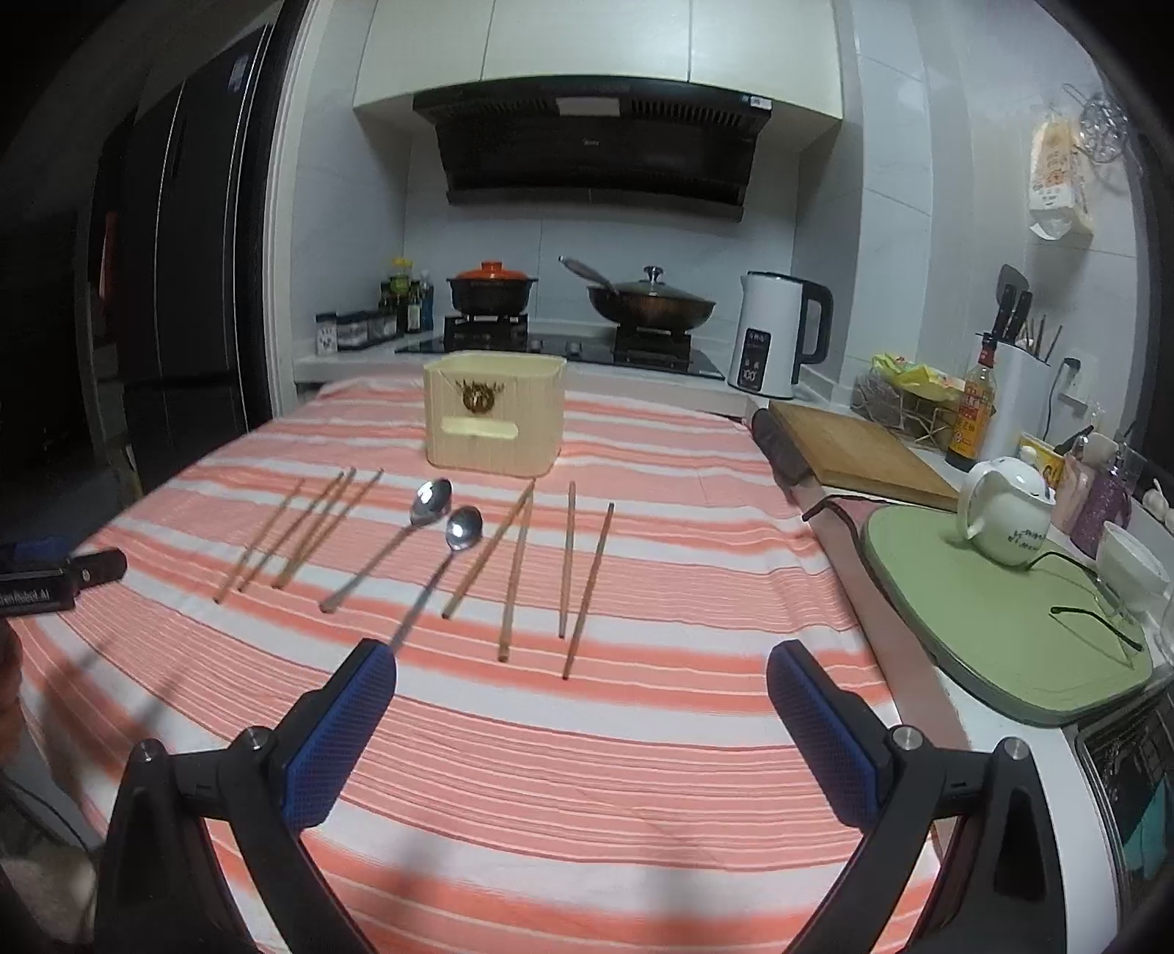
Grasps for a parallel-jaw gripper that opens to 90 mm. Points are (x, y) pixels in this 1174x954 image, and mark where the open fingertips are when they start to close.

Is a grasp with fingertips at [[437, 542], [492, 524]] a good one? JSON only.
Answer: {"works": true}

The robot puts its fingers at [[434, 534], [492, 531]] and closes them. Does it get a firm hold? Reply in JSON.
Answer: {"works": true}

